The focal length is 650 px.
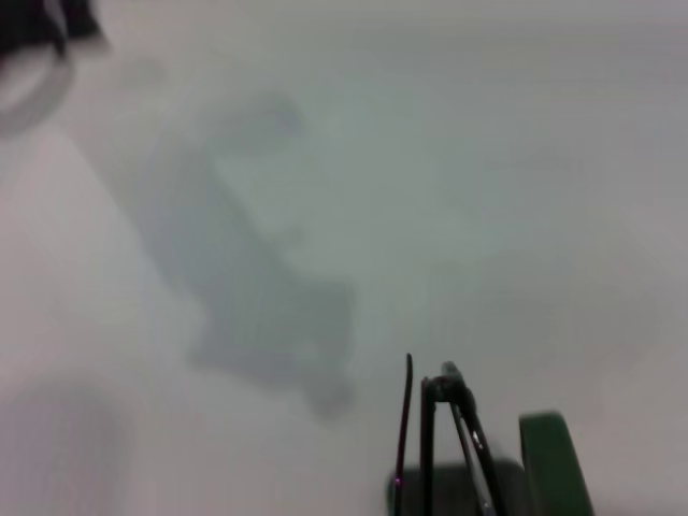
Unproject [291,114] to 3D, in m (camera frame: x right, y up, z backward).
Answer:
(-0.042, 0.102, -0.457)

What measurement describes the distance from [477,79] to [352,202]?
166 mm

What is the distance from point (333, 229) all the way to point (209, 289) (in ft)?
0.28

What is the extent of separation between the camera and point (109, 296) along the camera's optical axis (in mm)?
363

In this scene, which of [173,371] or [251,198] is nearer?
[173,371]

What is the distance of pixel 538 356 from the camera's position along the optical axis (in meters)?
0.35

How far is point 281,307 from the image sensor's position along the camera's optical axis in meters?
0.36

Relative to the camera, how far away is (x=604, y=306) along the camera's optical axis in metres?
0.38

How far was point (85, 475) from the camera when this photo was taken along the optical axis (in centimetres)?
29.8

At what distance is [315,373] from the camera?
337mm

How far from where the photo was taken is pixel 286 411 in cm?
32.2

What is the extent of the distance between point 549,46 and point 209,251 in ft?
1.09

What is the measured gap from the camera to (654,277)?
0.39 m

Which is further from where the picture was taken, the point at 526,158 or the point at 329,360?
the point at 526,158

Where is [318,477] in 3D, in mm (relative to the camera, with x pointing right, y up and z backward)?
(-15, -101, -304)

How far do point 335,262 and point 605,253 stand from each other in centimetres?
16.5

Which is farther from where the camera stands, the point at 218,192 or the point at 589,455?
the point at 218,192
